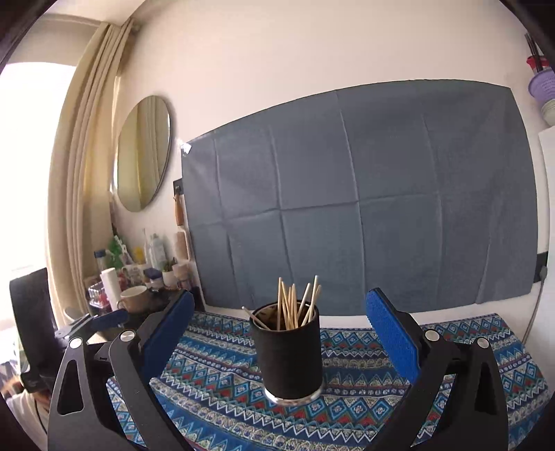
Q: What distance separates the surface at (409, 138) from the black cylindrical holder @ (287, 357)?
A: About 51.8 cm
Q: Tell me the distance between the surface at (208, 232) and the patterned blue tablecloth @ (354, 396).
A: About 62.8 cm
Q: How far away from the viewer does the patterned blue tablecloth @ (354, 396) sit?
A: About 26.5 cm
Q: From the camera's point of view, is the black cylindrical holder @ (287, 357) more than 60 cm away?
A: No
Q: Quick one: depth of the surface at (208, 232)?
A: About 70.0 cm
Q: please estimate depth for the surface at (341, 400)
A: About 26.2 cm
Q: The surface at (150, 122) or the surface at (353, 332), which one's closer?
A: The surface at (353, 332)
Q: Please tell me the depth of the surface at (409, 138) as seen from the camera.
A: About 40.5 cm
